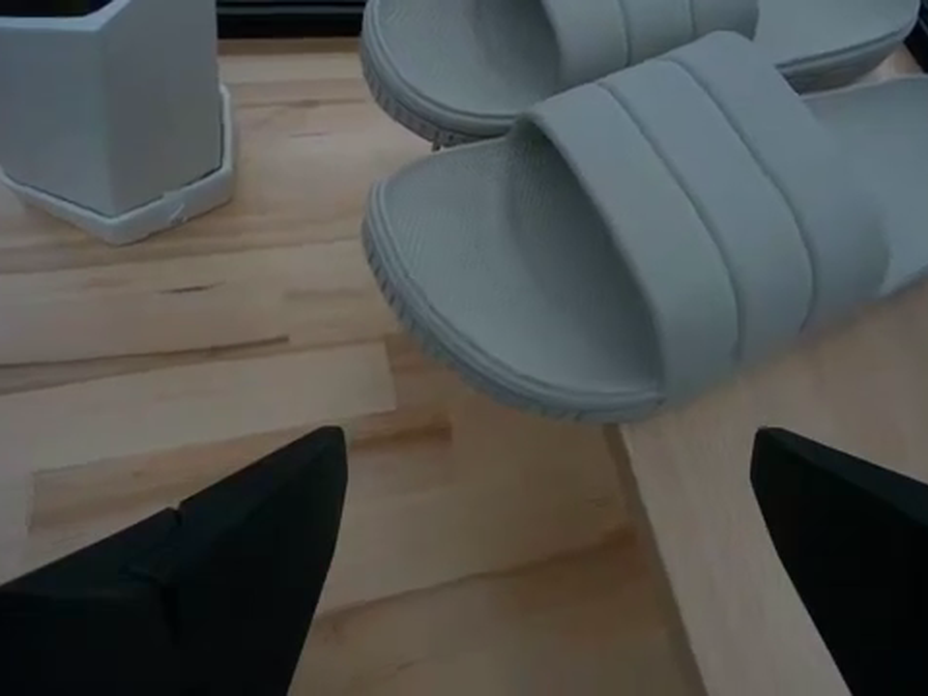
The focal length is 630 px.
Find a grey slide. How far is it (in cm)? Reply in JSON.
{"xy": [611, 250], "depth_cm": 18.7}
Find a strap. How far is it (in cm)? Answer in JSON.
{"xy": [611, 31], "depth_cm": 20.9}
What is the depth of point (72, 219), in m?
0.343
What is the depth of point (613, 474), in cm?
35.0
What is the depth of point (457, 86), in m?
0.216
